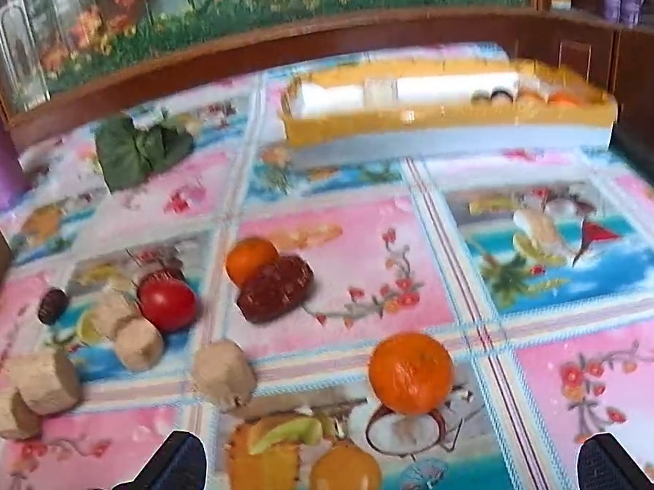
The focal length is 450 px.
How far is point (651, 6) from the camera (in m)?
1.046
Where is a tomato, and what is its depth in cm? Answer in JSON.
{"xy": [167, 303], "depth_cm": 22.4}
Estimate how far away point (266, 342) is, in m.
0.229
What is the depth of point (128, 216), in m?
0.340
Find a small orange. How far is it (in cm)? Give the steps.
Position in the image: (252, 253)
Edges: (227, 274), (269, 241)
Size in the image = √((269 - 227)² + (274 - 241)²) = 53 px
Actual size ≈ 3.1 cm
Distance = focal length · actual size / size in the image = 450 · 3.1 / 53 = 26.3 cm
